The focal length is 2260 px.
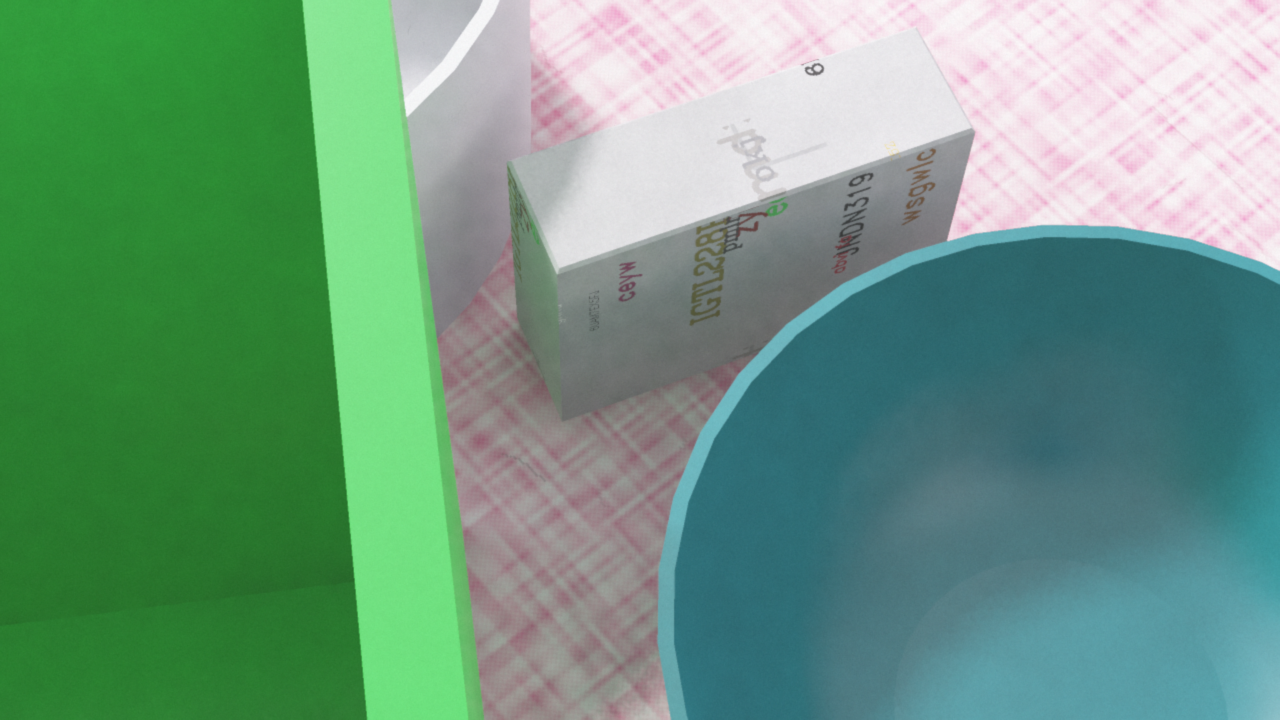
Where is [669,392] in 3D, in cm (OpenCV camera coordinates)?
(0.7, 0.7, 51.0)

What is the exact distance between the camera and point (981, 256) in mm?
463

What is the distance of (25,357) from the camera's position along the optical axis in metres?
0.380

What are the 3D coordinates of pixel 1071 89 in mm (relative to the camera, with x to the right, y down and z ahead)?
(105, -66, 551)

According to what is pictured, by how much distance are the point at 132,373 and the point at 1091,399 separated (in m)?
0.207

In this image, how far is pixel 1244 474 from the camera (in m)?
0.480

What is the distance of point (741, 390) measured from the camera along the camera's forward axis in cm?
44.4

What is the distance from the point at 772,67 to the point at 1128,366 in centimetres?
12.5

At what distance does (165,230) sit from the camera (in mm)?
352

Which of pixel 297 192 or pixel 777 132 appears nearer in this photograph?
pixel 297 192

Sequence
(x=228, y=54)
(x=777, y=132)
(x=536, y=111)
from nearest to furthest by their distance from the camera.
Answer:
(x=228, y=54)
(x=777, y=132)
(x=536, y=111)

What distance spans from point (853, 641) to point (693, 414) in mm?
65

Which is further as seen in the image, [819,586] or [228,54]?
[819,586]

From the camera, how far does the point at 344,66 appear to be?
284 mm

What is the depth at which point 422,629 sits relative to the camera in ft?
0.817

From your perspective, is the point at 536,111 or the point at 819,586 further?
the point at 536,111

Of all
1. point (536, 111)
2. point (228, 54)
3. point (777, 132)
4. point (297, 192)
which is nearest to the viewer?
point (228, 54)

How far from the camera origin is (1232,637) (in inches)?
18.86

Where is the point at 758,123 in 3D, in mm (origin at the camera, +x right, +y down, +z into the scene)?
(24, -48, 464)

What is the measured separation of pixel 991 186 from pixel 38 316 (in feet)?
0.819

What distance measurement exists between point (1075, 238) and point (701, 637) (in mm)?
112

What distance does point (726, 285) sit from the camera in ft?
1.574

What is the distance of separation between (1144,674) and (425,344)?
0.844ft
